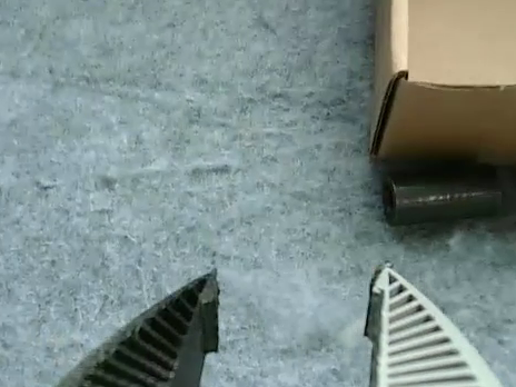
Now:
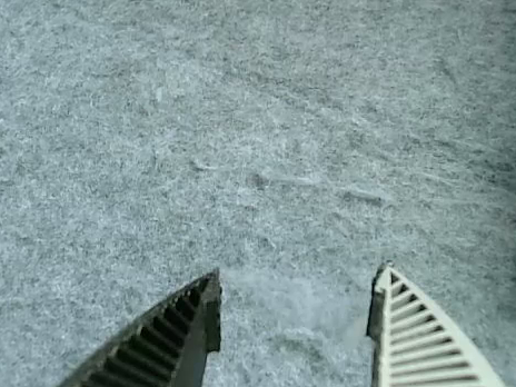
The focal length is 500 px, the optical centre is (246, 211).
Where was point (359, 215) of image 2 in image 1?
[211, 186]
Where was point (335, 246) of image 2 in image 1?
[193, 223]
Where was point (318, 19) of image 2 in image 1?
[134, 7]
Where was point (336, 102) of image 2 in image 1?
[167, 84]
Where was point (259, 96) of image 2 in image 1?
[92, 98]
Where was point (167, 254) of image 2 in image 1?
[31, 281]
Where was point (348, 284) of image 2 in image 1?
[213, 256]
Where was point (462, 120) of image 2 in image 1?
[289, 69]
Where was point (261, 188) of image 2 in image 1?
[112, 188]
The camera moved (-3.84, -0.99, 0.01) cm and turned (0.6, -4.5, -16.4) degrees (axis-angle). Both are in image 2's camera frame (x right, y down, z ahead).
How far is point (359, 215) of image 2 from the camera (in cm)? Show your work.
Same point in image 1: (211, 186)
Lens distortion: small
Without the rotation = (211, 186) rotated by (-0.6, 4.5, 16.4) degrees = (258, 188)
Disparity in x = 258 - 359 = -101 px
Pixels from centre = 258 - 246 = 12 px
Depth = (focal length · move right - pixels from centre · move ahead) / disparity = (500 · (-3.84) - 12 · 0.01) / (-101) = (-1920 - 0.12) / (-101) = -1920.12 / (-101) = 19.0 cm
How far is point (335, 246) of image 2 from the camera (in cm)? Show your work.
Same point in image 1: (193, 223)
Lens distortion: small
Without the rotation = (193, 223) rotated by (-0.6, 4.5, 16.4) degrees = (230, 218)
Disparity in x = 230 - 335 = -105 px
Pixels from centre = 230 - 246 = -16 px
Depth = (focal length · move right - pixels from centre · move ahead) / disparity = (500 · (-3.84) - (-16) · 0.01) / (-105) = (-1920 - (-0.16)) / (-105) = -1919.84 / (-105) = 18.3 cm
